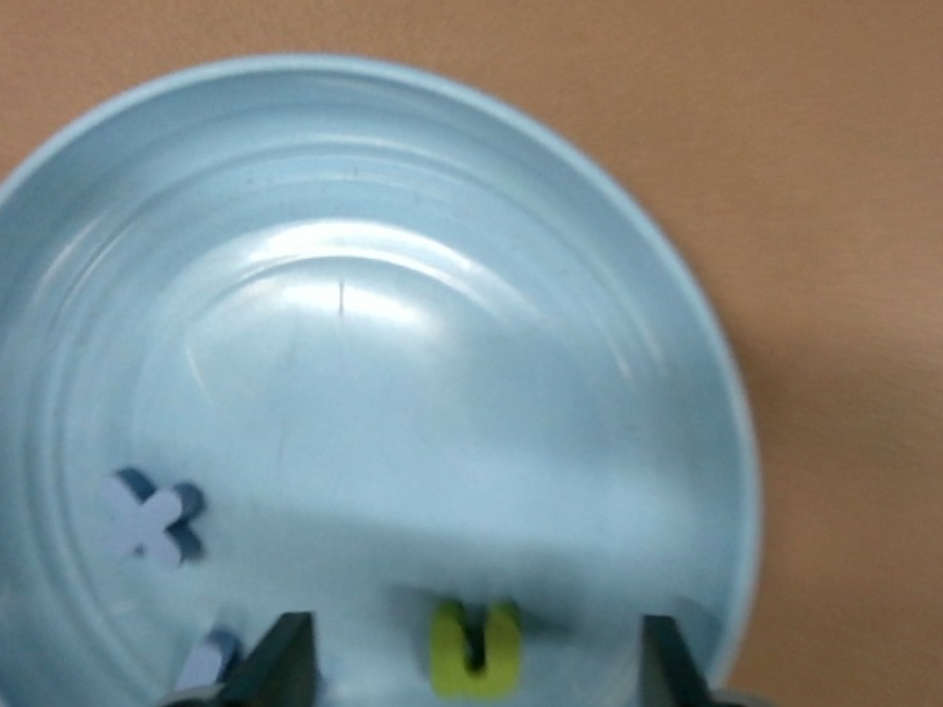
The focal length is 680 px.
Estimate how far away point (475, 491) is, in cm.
17.4
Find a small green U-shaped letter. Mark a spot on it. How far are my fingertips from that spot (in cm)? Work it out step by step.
Where the fingertips would meet: at (476, 664), depth ≈ 16.4 cm
Small green U-shaped letter: at (456, 679), depth ≈ 17.1 cm
Ahead = object depth - fingertip depth = 17.1 - 16.4 = 0.7 cm
Right of the fingertips ≈ -0.5 cm
Down from the fingertips ≈ 0.6 cm
Straight-line distance = √(ahead² + right² + down²) = √(0.7² + (-0.5)² + 0.6²) = 1.0 cm
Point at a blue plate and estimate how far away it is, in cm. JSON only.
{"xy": [328, 292], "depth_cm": 17.0}
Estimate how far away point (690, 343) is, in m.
0.15
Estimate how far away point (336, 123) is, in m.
0.15
